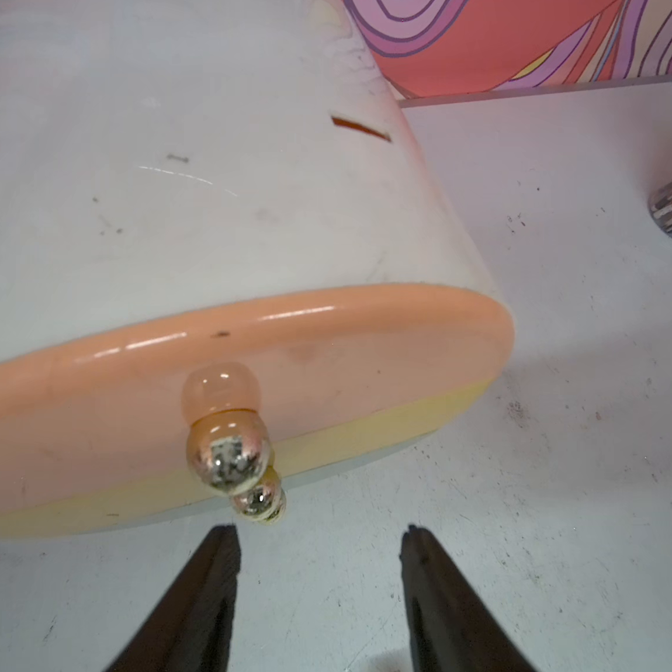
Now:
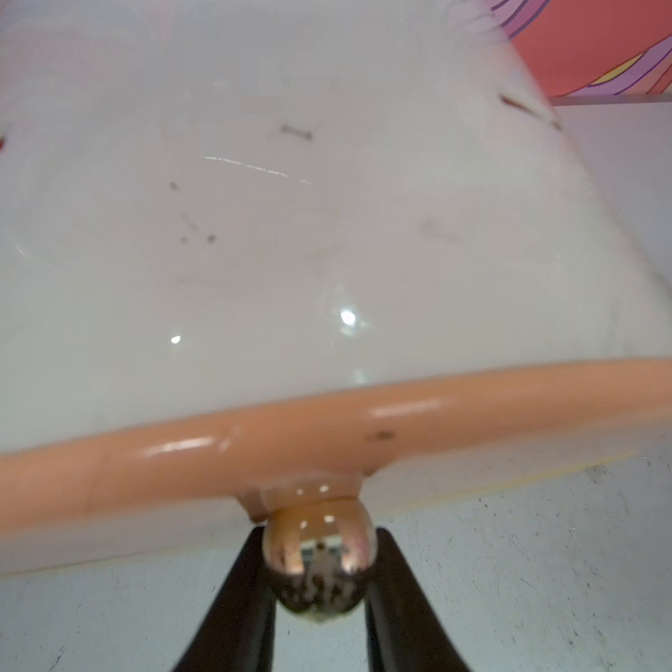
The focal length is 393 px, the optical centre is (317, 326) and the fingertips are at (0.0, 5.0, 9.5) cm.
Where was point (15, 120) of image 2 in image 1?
out of view
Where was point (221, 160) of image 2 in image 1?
[128, 177]
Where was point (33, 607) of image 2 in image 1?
[24, 586]
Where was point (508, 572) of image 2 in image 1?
[449, 510]
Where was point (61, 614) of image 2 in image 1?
[50, 590]
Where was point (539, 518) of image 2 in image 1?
[474, 462]
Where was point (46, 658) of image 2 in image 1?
[40, 629]
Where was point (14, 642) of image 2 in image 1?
[8, 619]
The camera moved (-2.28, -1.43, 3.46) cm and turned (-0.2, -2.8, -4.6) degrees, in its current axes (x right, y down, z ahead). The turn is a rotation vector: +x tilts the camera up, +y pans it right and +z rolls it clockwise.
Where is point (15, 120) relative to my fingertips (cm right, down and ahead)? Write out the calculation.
Same point in image 1: out of view, so can't triangulate
Depth by eye ≈ 8.0 cm
Right of the camera ≈ -6.2 cm
Down from the camera ≈ -4.0 cm
From the fingertips = (right, down, depth) - fingertips = (-6.2, -4.0, 8.0) - (0.0, 5.0, 9.5) = (-6.2, -9.0, -1.5) cm
Between the fingers? no
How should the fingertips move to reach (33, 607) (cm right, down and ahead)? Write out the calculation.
Same point in image 1: (24, 586)
Lens distortion: small
Corrected for the turn = (24, 586) rotated by (0.2, 2.8, 4.6) degrees = (35, 552)
Disparity in y = 552 - 607 = -55 px
Pixels from centre = 552 - 326 = 226 px
Depth = (focal length * move down - pixels from centre * move ahead) / disparity = (393 * (-1.43) - 226 * 3.46) / (-55) = (-561.99 - 781.96) / (-55) = -1343.95 / (-55) = 24.4 cm
Right of the camera ≈ -17.7 cm
Down from the camera ≈ 16.4 cm
From the fingertips = (right, down, depth) - fingertips = (-17.7, 16.4, 24.4) - (0.0, 5.0, 9.5) = (-17.7, 11.4, 14.9) cm
Between the fingers? no
